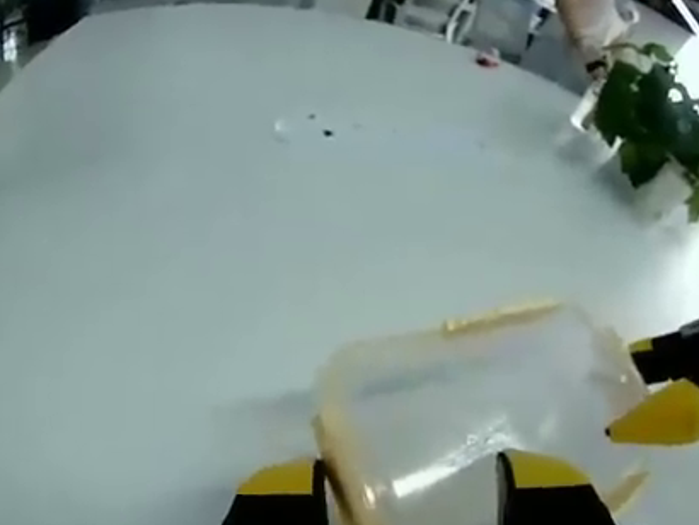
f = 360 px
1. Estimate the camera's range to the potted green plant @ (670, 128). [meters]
roughly 0.370 m
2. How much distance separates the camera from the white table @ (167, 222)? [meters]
roughly 0.234 m
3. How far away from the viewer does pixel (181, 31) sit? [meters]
roughly 0.482 m
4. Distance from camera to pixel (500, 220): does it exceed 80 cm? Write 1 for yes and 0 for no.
0
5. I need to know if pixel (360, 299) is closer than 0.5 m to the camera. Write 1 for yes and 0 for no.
1
